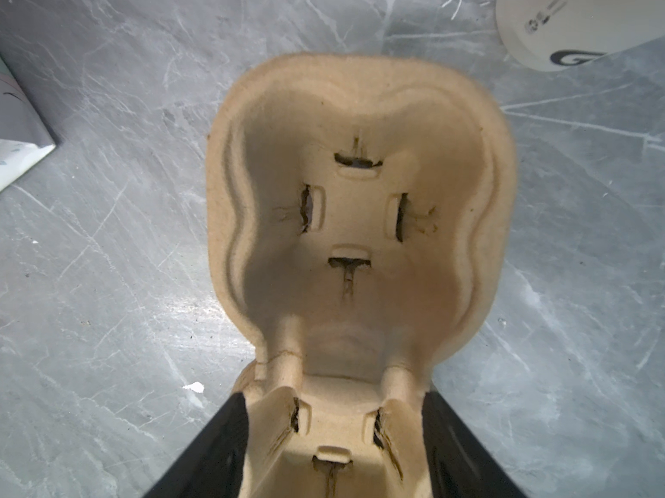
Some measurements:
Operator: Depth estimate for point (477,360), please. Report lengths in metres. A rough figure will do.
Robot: Approximately 0.18 m.
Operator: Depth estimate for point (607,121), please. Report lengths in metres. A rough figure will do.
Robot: Approximately 0.15 m.
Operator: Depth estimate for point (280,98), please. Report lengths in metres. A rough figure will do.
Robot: Approximately 0.10 m.
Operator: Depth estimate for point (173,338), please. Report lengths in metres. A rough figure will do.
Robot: Approximately 0.19 m.
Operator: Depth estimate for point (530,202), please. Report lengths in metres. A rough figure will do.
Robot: Approximately 0.16 m.
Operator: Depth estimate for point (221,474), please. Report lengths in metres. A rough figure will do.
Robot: Approximately 0.08 m.
